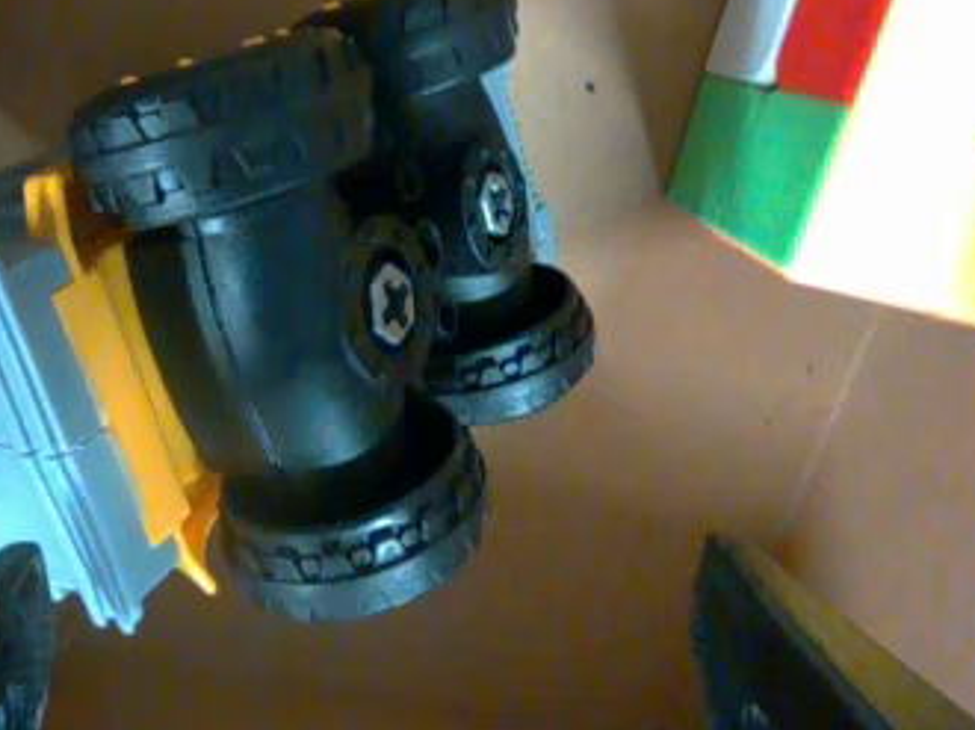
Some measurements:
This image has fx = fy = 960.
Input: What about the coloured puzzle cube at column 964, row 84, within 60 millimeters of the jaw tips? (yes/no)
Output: No
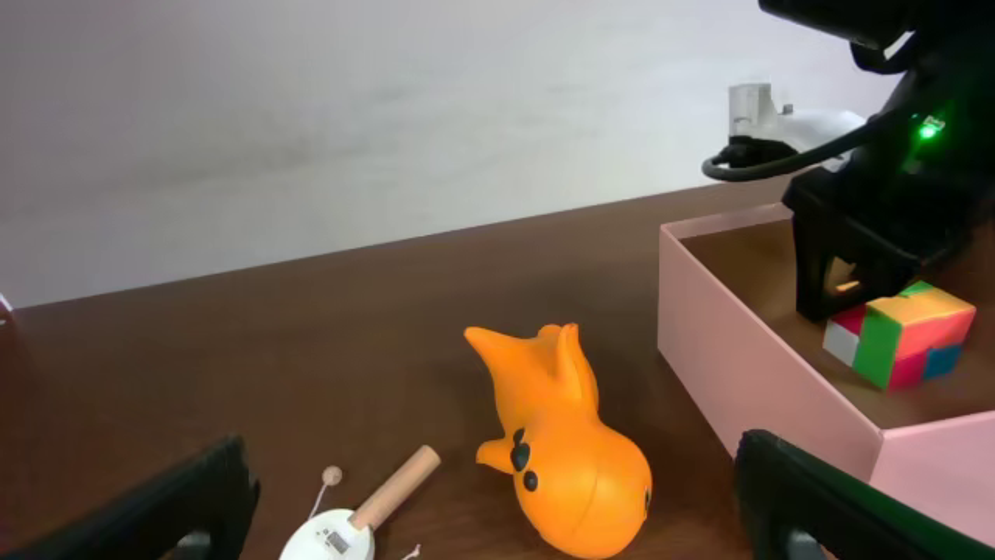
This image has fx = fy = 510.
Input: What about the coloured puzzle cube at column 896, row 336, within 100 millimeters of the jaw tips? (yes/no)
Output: No
